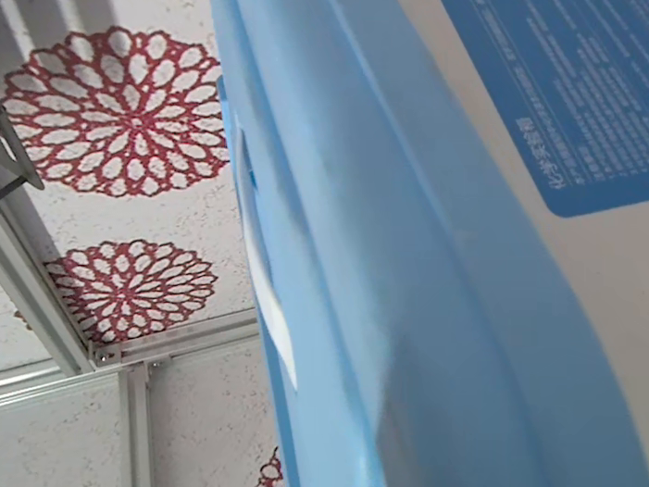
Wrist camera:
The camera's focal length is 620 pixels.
Query: Need to know if the point at (566, 187) is further from the camera than the point at (44, 154).
Result: no
Query: Need to know if the point at (509, 118) is further from the camera than the point at (604, 366).
Result: yes
Query: Need to know if the point at (605, 227) is further from the camera than the point at (505, 206).
Result: yes
Query: Give me the depth of the point at (524, 443). Answer in a sentence.
Result: The camera is separated from the point at (524, 443) by 7.0 cm.
Query: Distance of the point at (44, 154) relative to the point at (566, 187)? Answer in a sentence.
Result: The vector from the point at (566, 187) to the point at (44, 154) has a length of 63.1 cm.
Query: Estimate how far the point at (604, 366) lies from the point at (605, 227) in the physical scene. Answer in a sentence.
Result: The actual distance between the point at (605, 227) and the point at (604, 366) is close to 8.4 cm.
